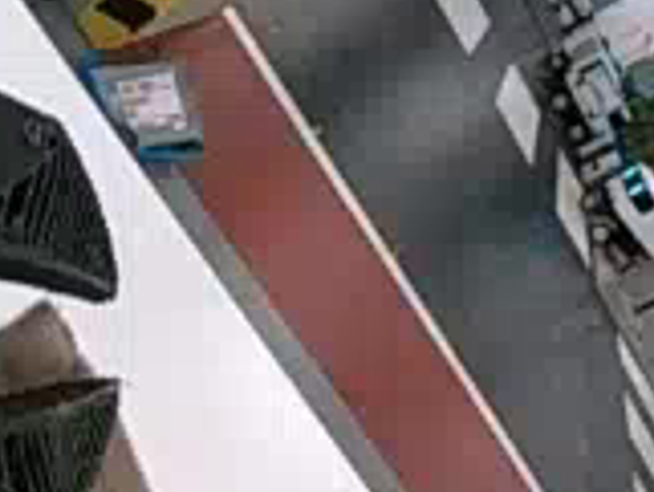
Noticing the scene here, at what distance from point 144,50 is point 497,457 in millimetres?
1877

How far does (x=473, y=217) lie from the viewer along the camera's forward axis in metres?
4.503

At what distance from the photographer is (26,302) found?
1.198ft

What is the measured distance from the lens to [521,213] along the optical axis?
5596 mm

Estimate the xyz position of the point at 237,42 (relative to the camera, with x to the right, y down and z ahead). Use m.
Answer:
(-0.280, -0.655, 2.993)

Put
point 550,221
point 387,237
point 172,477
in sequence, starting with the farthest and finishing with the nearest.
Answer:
1. point 550,221
2. point 387,237
3. point 172,477

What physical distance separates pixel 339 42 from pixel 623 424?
2.911 m

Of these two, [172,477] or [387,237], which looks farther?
[387,237]

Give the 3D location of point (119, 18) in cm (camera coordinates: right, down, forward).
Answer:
(-46.7, -51.7, 214.0)

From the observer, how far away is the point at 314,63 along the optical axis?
140.36 inches

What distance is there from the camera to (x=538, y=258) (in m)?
5.352

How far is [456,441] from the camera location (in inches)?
117.28

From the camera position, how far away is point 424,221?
12.557 feet

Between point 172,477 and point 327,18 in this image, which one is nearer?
point 172,477

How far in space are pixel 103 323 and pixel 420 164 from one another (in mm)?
3810

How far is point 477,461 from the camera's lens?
10.032 ft

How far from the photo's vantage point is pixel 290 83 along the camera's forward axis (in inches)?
127.89

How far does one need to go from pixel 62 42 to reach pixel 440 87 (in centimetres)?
348.3

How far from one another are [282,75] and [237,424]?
9.438 feet

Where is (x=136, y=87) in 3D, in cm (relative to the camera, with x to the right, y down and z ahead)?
(-41.0, -34.1, 202.1)

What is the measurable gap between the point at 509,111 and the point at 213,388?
6711mm

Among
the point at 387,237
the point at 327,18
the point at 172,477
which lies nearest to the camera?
the point at 172,477
